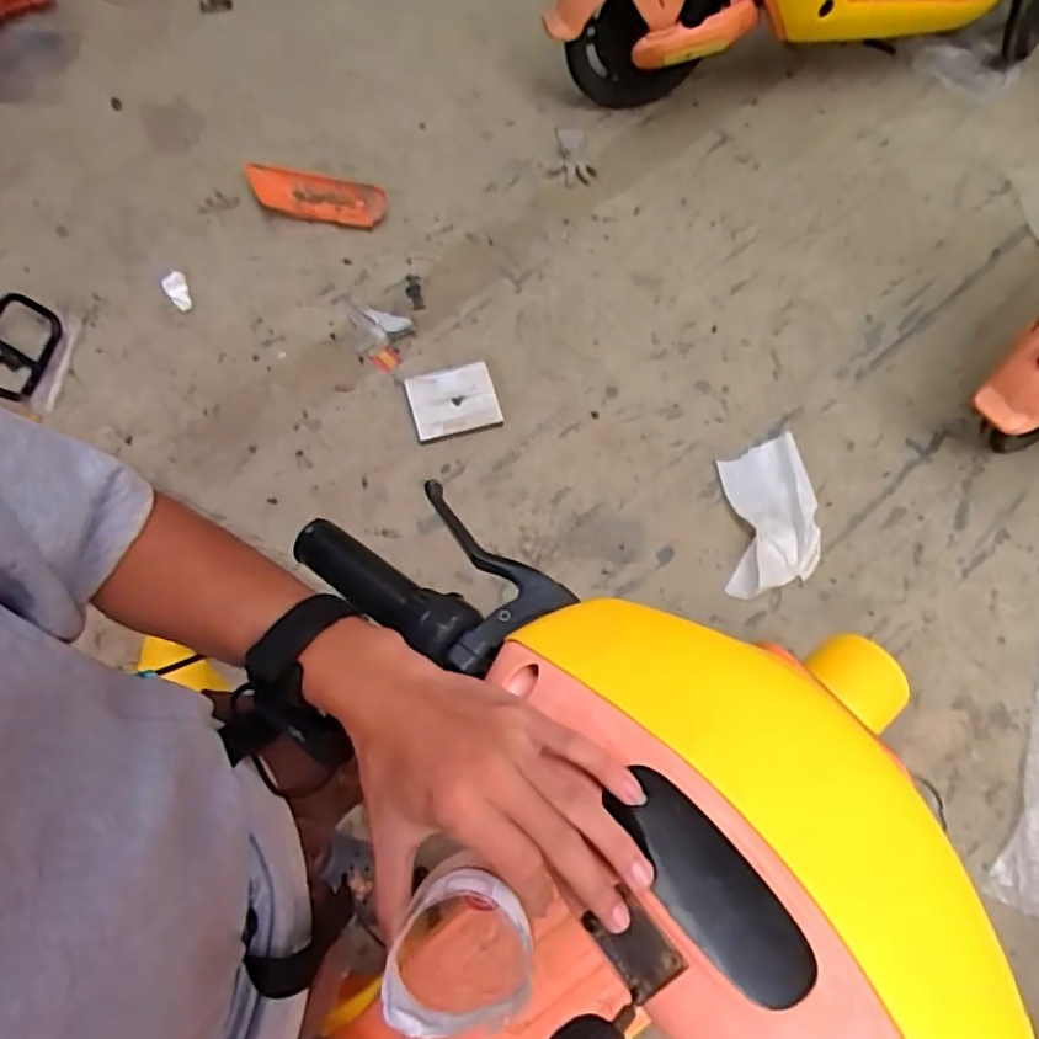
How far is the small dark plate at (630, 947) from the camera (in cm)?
34.5
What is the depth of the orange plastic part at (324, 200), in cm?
155.1
